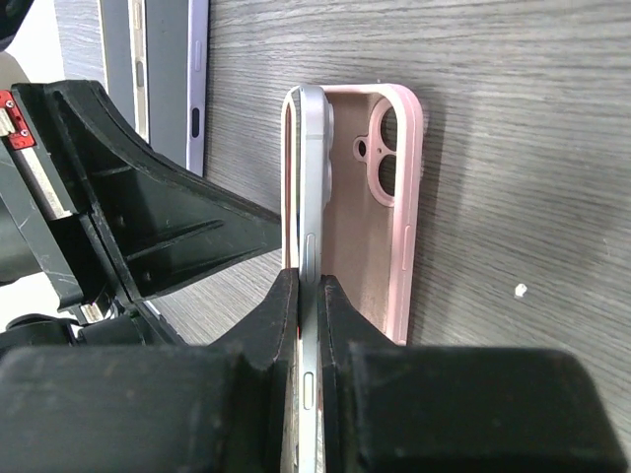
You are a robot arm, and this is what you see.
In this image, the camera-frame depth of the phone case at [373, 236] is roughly 16.8 centimetres.
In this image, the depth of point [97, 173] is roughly 16.3 centimetres.
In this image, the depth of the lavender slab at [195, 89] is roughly 24.2 centimetres.
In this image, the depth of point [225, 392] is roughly 4.0 centimetres.
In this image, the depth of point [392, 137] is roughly 15.4 centimetres.
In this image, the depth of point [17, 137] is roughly 14.0 centimetres.
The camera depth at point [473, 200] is 13.7 centimetres.
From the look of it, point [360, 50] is 15.8 centimetres from the camera.
